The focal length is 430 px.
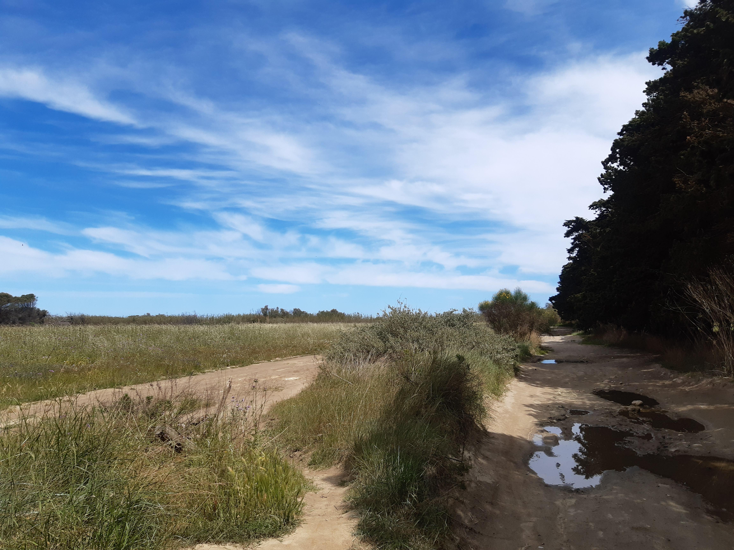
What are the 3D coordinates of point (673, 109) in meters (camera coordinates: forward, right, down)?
(13.76, 9.87, -5.32)

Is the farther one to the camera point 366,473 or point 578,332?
point 578,332

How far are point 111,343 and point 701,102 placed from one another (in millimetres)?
22430

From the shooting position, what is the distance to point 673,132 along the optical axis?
1315cm

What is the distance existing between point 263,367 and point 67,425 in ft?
37.3

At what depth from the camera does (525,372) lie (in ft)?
53.3

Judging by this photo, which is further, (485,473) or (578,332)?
(578,332)

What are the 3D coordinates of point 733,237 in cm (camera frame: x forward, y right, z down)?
(1052, 901, -93)

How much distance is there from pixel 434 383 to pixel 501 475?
179cm

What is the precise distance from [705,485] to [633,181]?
13253 mm

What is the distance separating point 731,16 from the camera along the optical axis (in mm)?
11094

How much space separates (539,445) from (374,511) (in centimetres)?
496

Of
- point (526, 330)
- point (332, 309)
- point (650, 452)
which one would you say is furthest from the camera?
point (332, 309)

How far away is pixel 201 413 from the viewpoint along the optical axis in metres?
6.29

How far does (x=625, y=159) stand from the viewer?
18109 mm

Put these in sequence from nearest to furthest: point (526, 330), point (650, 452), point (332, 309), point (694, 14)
point (650, 452) < point (694, 14) < point (526, 330) < point (332, 309)

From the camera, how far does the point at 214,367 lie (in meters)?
15.1

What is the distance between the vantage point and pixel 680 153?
12.4 m

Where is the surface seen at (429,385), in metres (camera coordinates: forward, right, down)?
(7.34, 1.07, 1.90)

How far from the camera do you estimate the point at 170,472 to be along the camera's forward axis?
3883mm

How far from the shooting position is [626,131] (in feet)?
61.9

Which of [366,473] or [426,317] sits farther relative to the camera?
[426,317]

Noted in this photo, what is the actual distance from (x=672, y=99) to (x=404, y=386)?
13404mm
